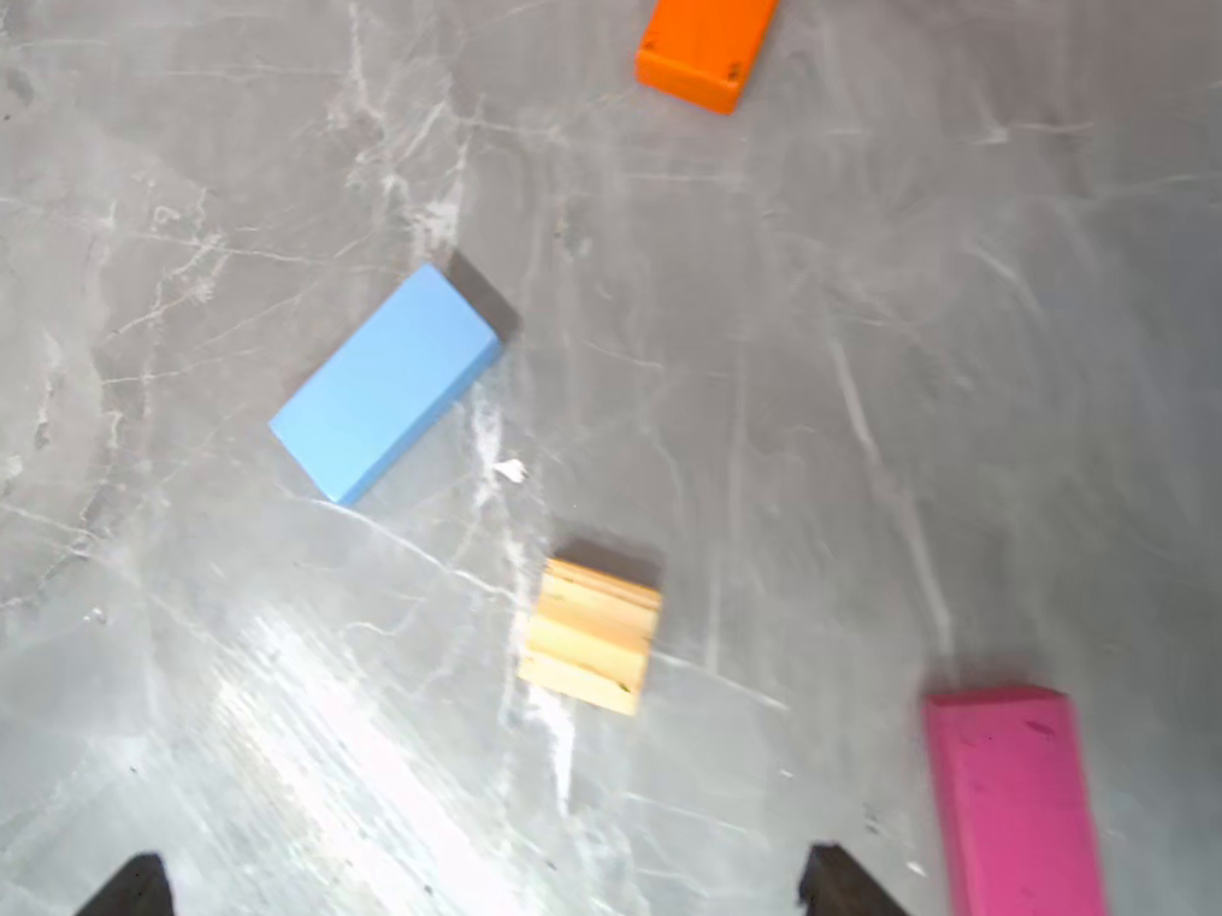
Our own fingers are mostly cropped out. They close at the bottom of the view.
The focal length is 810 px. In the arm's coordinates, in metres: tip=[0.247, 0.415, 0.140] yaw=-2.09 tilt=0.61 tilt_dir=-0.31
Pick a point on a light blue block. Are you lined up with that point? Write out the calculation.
Light blue block: at (423, 346)
Going straight down, the gripper lands at: (560, 706)
Error right in the image: about -0.035 m
Error up in the image: about 0.087 m
Image right, in the arm's axes = (cos(yaw), sin(yaw)) = (cos(-2.09), sin(-2.09)) = (-0.496, -0.868)
Image up, in the arm's axes = (-sin(yaw), cos(yaw)) = (0.868, -0.496)
Move = error right * image right + error up * image up = -0.035 * (-0.496, -0.868) + 0.087 * (0.868, -0.496) = (0.093, -0.013) m
Goal = tip + move = (0.247, 0.415) + (0.093, -0.013) = (0.340, 0.402) m
Length of the move = sqrt(0.093^2 + (-0.013)^2) = 0.094 m
Lined up (within 0.02 m)? 0.094 >= 0.02, so no
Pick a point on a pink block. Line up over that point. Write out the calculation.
Pink block: at (1009, 772)
Going straight down, the gripper lands at: (560, 706)
Error right in the image: about 0.104 m
Error up in the image: about -0.009 m
Image right, in the arm's axes = (cos(yaw), sin(yaw)) = (cos(-2.09), sin(-2.09)) = (-0.496, -0.868)
Image up, in the arm's axes = (-sin(yaw), cos(yaw)) = (0.868, -0.496)
Move = error right * image right + error up * image up = 0.104 * (-0.496, -0.868) + (-0.009) * (0.868, -0.496) = (-0.059, -0.086) m
Goal = tip + move = (0.247, 0.415) + (-0.059, -0.086) = (0.188, 0.329) m
Length of the move = sqrt((-0.059)^2 + (-0.086)^2) = 0.104 m
Lined up before the move (within 0.02 m)? 0.104 >= 0.02, so no
